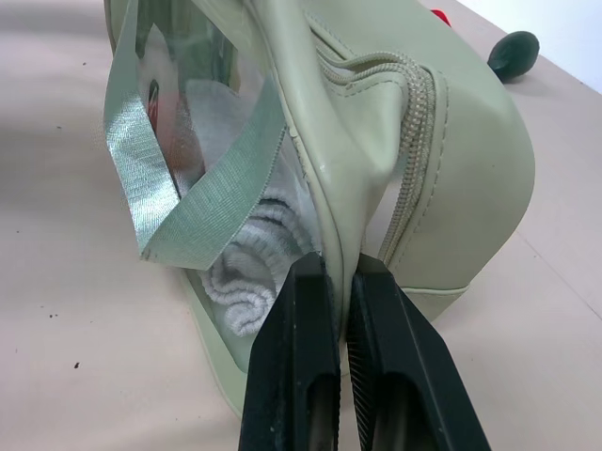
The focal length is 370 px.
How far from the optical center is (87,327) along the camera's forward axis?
0.578 ft

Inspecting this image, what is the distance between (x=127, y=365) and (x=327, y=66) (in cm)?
15.4

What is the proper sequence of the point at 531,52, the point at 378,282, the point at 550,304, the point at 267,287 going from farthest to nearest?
the point at 531,52 → the point at 550,304 → the point at 267,287 → the point at 378,282

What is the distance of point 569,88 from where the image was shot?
520 millimetres

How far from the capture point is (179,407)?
162mm

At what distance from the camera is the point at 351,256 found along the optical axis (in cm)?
7.9

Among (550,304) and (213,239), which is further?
(550,304)

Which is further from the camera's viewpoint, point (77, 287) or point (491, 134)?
point (77, 287)

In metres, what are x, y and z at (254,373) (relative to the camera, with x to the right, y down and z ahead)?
(-0.007, 0.025, 0.063)

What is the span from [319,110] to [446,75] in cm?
3.8

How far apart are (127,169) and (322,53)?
0.090 m

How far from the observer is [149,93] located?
0.564 feet

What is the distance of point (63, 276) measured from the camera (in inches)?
7.46

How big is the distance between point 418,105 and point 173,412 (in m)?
0.155

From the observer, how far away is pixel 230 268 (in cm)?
15.8

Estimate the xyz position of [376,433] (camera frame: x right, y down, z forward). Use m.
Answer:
(0.014, 0.037, 0.066)

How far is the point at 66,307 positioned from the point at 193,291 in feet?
0.199

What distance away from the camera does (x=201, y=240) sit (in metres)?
0.118

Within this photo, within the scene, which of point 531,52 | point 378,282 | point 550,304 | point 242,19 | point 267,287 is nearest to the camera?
point 378,282

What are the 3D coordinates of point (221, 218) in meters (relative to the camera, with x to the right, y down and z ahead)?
(-0.023, -0.002, 0.114)

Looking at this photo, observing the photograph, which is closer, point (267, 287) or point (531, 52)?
point (267, 287)

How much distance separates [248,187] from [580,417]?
21.5 cm

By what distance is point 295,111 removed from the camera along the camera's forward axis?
83 millimetres
